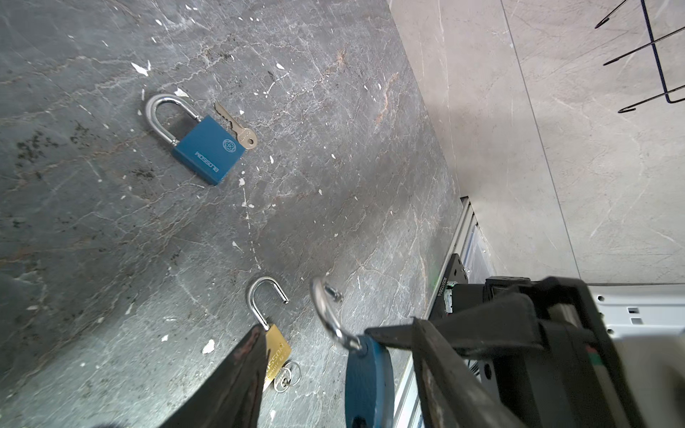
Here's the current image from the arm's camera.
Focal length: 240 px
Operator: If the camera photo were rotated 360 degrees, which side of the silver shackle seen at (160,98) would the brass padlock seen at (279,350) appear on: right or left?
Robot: right
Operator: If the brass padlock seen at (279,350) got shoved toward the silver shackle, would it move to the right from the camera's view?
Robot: no
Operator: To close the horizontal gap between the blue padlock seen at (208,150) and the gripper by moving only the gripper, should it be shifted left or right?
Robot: left
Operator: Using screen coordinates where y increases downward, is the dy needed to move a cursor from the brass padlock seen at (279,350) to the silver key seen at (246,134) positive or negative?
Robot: negative
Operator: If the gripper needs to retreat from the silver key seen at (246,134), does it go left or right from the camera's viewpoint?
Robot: right
